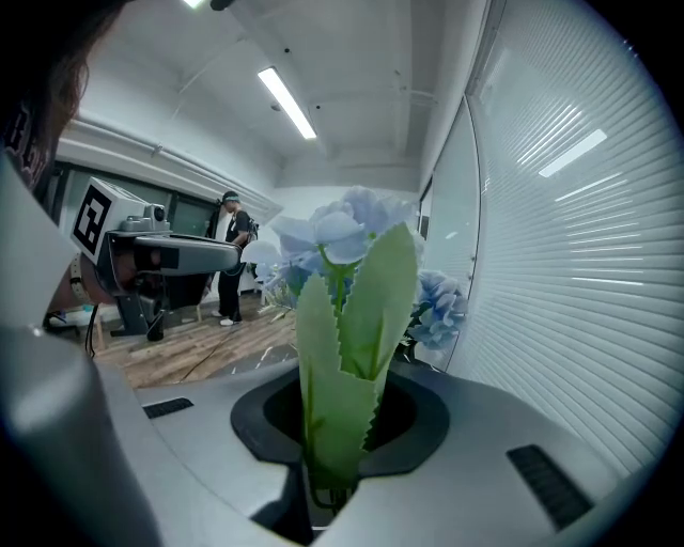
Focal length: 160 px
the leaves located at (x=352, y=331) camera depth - 5.4 cm.
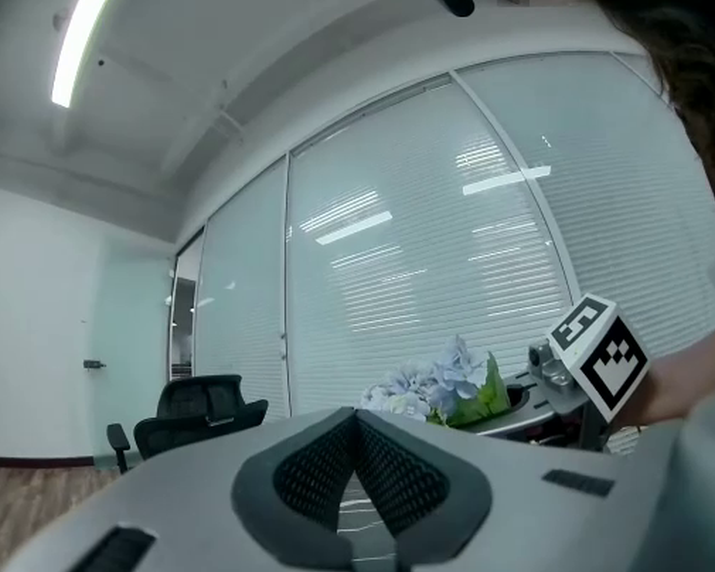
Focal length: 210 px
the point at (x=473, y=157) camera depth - 74.2 cm.
